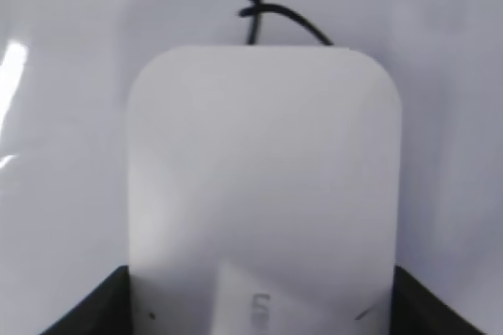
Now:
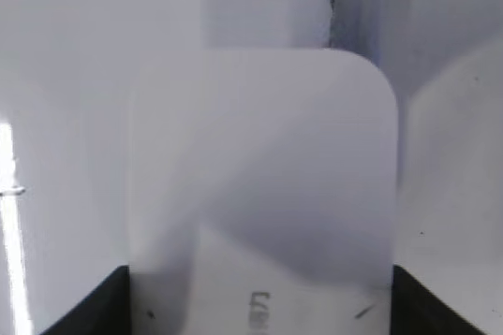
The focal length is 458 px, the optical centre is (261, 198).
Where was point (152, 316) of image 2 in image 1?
moved
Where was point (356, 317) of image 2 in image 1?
moved
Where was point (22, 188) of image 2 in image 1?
out of view
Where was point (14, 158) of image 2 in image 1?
out of view
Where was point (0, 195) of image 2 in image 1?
out of view
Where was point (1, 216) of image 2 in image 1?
out of view
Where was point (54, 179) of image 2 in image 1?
out of view
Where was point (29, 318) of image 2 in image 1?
out of view
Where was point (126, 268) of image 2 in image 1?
on the gripper
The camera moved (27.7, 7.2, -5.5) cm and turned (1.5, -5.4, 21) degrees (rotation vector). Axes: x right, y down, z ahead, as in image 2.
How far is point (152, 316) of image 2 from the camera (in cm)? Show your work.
In image 1: it moved, so can't triangulate
Depth ≈ 10.7 cm
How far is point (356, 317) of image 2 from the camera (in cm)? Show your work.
In image 1: it moved, so can't triangulate
Depth ≈ 10.5 cm
